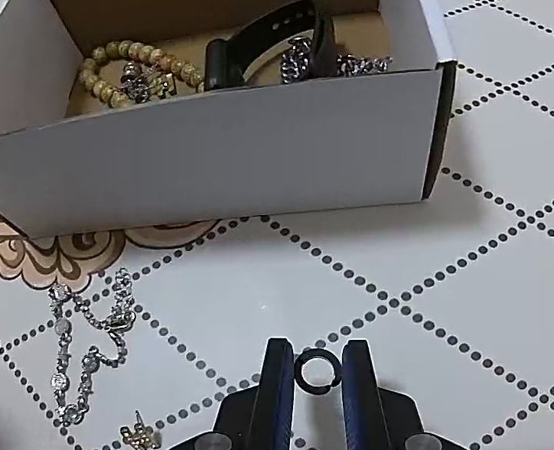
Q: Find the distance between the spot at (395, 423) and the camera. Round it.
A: Looks like 8 cm.
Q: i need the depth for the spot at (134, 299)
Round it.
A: Approximately 18 cm.
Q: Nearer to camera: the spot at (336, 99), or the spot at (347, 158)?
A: The spot at (336, 99) is closest.
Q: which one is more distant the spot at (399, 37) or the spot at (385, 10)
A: That's the spot at (385, 10).
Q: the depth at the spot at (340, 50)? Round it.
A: About 22 cm from the camera.
